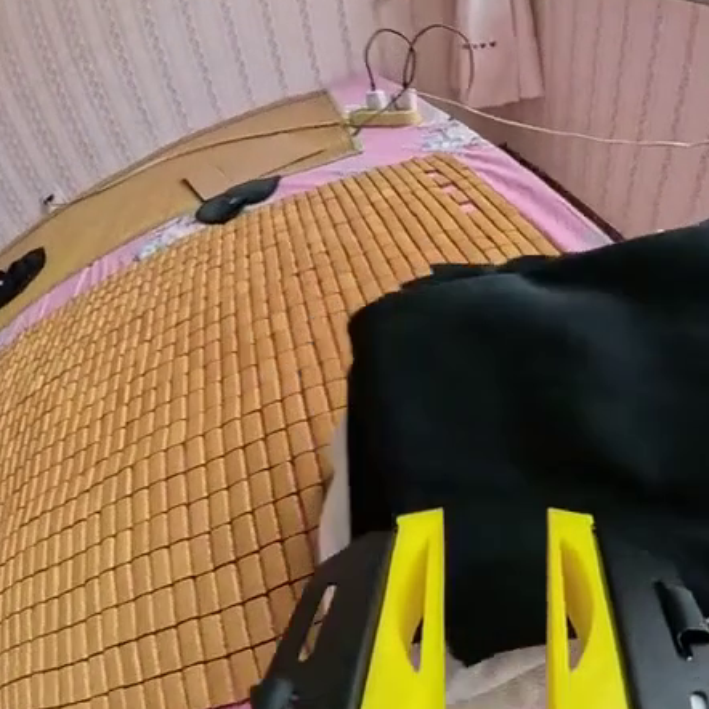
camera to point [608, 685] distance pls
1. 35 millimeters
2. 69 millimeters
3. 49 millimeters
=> 3
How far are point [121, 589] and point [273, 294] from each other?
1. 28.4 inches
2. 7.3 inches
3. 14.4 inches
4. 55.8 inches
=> 3
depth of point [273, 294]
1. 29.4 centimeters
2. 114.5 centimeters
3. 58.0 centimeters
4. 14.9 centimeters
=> 3
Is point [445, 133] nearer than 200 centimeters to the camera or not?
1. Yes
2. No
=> 1
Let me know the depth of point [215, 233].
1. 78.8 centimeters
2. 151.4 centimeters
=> 1
